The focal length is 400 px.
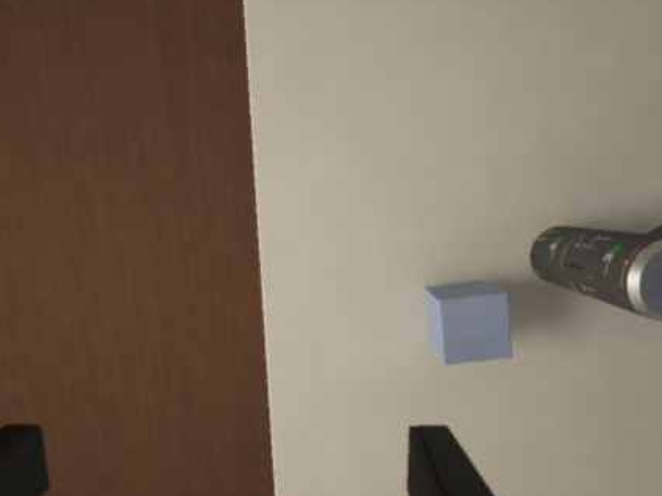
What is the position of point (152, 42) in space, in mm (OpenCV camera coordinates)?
(-491, -561, 1123)

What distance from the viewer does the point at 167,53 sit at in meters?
1.126

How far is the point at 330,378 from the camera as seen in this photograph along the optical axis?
0.395 m

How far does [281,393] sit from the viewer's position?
0.397m

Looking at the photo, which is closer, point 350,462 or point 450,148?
point 450,148

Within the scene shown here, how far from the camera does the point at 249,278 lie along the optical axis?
46.92 inches

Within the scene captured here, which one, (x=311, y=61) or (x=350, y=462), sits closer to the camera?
(x=311, y=61)

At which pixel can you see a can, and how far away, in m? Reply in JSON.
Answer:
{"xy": [628, 269], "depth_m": 0.252}

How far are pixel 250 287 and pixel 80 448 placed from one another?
2.552ft

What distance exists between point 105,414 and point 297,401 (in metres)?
1.148

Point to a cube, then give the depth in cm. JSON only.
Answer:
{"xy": [469, 322], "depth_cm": 33.0}

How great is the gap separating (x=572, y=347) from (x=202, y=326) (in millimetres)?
1040

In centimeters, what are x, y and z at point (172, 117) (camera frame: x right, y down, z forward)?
(-44.7, -36.5, 114.4)

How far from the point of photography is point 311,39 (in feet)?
1.187

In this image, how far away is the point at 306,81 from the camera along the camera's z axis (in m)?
0.365

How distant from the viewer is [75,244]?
1.184 metres

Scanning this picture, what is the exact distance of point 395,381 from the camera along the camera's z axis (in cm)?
39.5

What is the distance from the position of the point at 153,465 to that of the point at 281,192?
1277 mm
